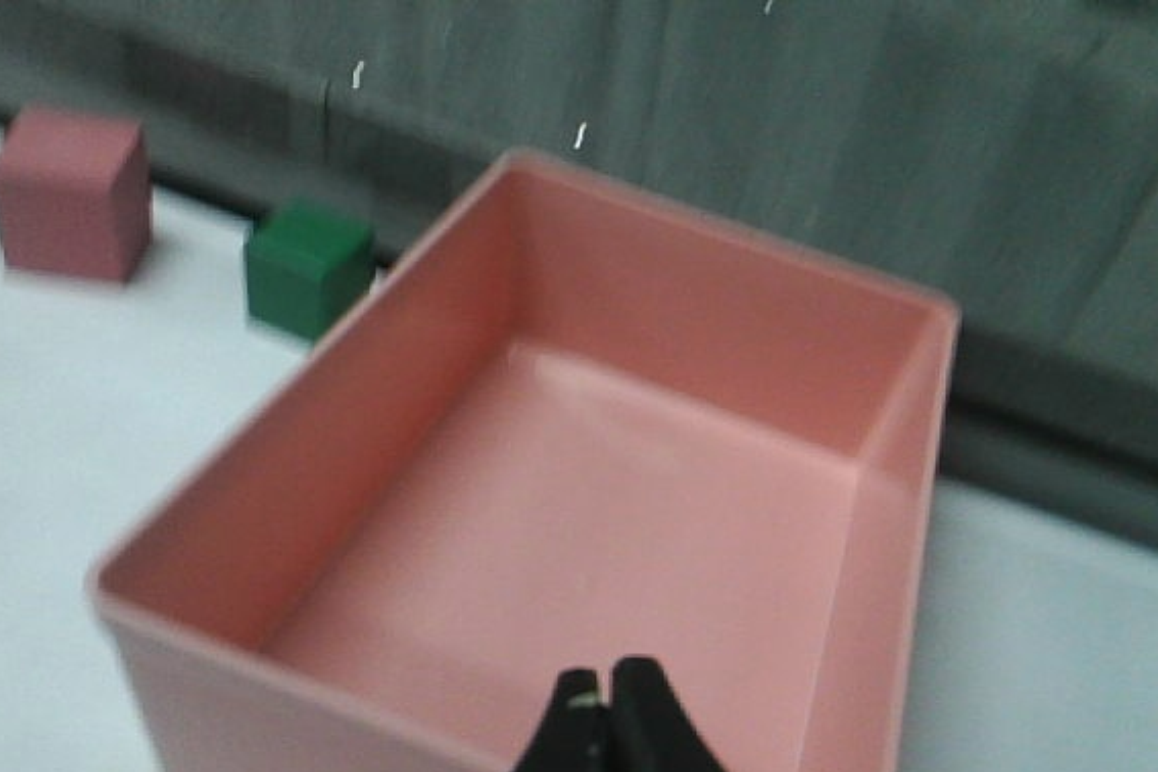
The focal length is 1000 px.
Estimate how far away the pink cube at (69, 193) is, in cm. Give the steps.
Physical span ≈ 8.5 cm
Opposite edges: (59, 271), (80, 116)
Span in the image = √((80 - 59)² + (271 - 116)²) = 156 px
Distance from the camera = focal length × physical span / span in the image = 1000 × 8.5 / 156 = 54.5 cm
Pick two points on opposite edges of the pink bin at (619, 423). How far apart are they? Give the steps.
Physical span ≈ 24.7 cm
Opposite edges: (185, 484), (916, 584)
Span in the image = √((916 - 185)² + (584 - 484)²) = 738 px
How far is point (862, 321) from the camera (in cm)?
50.5
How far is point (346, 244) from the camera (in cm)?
53.6
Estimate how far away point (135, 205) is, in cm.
55.5
